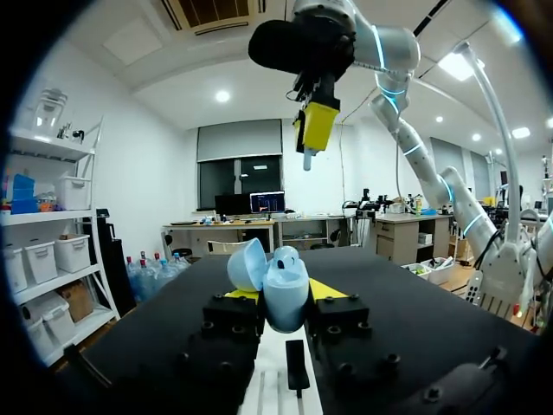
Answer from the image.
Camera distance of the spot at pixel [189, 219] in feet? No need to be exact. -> 10
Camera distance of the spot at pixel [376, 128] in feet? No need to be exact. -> 9
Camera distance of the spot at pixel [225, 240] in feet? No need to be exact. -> 9
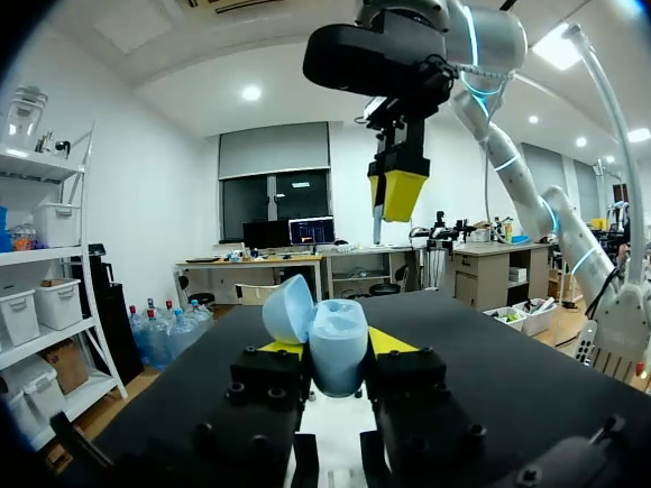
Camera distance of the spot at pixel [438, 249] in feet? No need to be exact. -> 7
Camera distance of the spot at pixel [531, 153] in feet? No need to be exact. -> 9
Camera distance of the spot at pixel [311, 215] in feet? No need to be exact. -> 10
